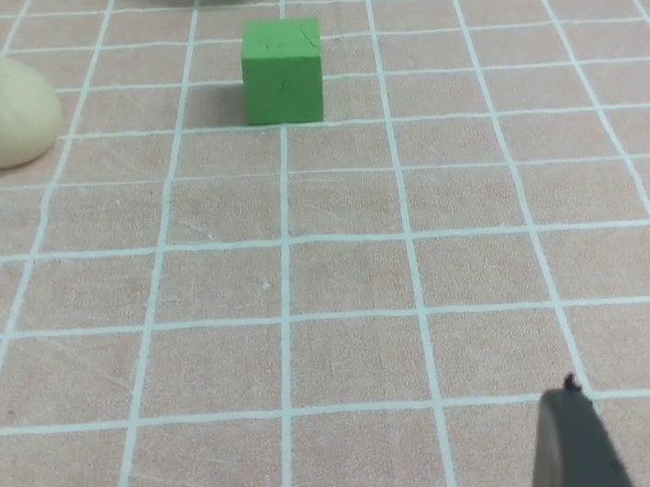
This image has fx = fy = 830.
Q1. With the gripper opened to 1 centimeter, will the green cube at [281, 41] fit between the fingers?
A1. No

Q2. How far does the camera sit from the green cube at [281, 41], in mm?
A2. ~371 millimeters

